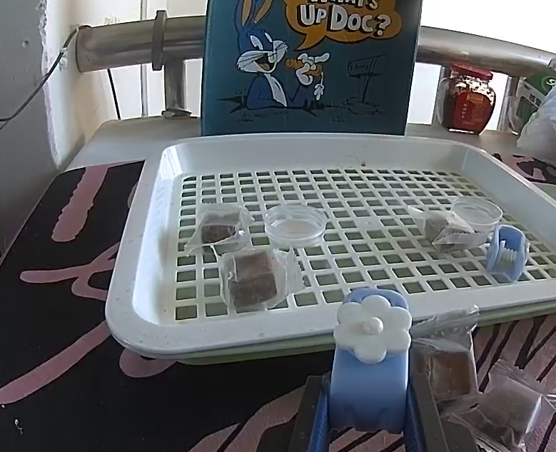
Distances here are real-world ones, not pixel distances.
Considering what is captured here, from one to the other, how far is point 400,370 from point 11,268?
0.891 ft

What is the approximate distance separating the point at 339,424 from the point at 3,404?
0.553ft

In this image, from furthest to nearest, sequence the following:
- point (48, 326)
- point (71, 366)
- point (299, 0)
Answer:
point (299, 0), point (48, 326), point (71, 366)

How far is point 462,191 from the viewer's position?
0.366 m

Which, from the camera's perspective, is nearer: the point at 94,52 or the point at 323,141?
the point at 323,141

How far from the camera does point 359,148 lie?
1.312 feet

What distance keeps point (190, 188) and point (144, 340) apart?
19.9 centimetres

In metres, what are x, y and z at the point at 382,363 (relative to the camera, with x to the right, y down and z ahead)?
(0.027, 0.036, 0.108)

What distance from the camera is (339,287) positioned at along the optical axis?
0.779 ft

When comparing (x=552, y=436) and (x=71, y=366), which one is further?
(x=71, y=366)

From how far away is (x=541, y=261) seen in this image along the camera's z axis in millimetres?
267

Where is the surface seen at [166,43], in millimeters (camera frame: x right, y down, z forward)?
(-152, -236, 526)

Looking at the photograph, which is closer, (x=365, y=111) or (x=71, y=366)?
(x=71, y=366)

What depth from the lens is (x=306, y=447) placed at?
0.275 ft

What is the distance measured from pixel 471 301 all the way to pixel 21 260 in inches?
11.31

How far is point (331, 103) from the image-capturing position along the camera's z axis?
519 millimetres

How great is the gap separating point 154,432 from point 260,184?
8.99 inches

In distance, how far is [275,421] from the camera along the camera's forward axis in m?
0.173

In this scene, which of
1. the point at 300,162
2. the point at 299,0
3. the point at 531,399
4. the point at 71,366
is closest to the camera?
the point at 531,399

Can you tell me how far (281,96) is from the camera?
509mm

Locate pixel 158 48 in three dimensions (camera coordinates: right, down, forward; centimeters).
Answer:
(-16.1, -22.9, 52.1)

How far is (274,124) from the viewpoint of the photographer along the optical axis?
0.518m

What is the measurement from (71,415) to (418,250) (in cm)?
22.5
